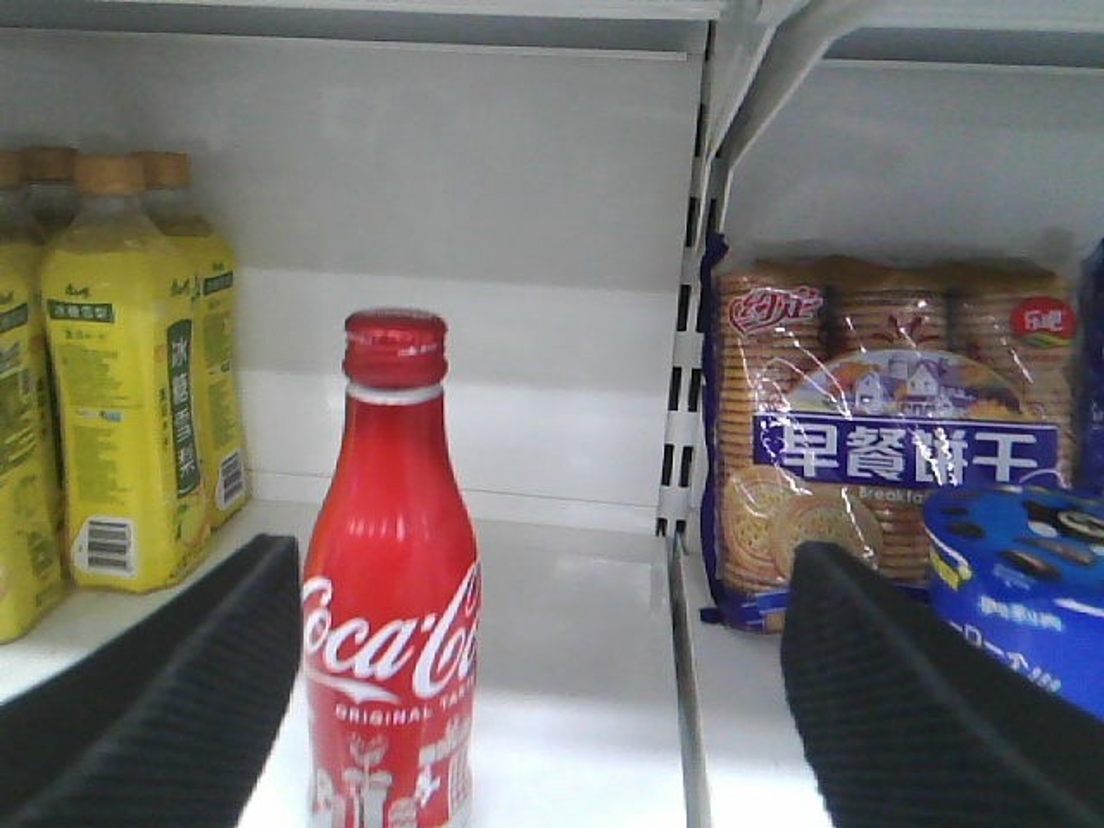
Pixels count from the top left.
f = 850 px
[request] Which lies at a shorter distance from the camera: the Coca-Cola bottle near [392, 568] or the yellow label near [121, 326]?
[a] the yellow label [b] the Coca-Cola bottle
[reply] b
[request] How much length does the yellow label near [121, 326] have?
[a] 4.8 in [b] 6.8 in
[reply] b
